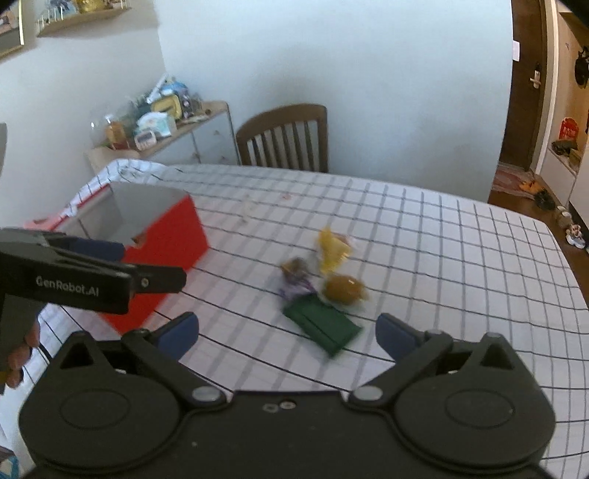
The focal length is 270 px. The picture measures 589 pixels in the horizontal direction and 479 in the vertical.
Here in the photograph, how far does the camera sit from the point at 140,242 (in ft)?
1.042

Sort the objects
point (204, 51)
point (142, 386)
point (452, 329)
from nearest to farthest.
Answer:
point (142, 386), point (452, 329), point (204, 51)

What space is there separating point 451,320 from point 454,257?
0.388ft

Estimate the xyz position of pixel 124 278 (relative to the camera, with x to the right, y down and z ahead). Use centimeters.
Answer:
(-8.4, 1.4, 12.0)

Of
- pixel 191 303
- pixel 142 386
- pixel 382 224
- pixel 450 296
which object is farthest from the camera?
pixel 382 224

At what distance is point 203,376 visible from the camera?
0.279m

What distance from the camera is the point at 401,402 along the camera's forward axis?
51mm

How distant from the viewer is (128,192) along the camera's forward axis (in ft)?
1.533

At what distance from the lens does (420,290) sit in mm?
335

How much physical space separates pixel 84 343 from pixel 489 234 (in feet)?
1.765

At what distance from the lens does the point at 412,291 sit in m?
0.336

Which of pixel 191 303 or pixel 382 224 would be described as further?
pixel 382 224

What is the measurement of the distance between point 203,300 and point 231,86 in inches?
45.16

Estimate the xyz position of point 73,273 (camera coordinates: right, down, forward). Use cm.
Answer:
(-10.3, 1.1, 9.9)

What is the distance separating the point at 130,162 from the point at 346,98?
0.871 metres

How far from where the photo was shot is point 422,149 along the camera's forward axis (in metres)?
1.032

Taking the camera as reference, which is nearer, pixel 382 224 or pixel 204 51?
pixel 382 224

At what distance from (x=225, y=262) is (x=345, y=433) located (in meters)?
0.387

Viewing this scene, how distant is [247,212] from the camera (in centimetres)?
51.0

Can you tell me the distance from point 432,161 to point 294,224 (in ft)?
3.022

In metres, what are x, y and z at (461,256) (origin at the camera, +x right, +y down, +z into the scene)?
(0.267, 0.008, 0.367)

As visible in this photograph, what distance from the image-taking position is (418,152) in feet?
3.445

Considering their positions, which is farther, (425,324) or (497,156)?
(497,156)
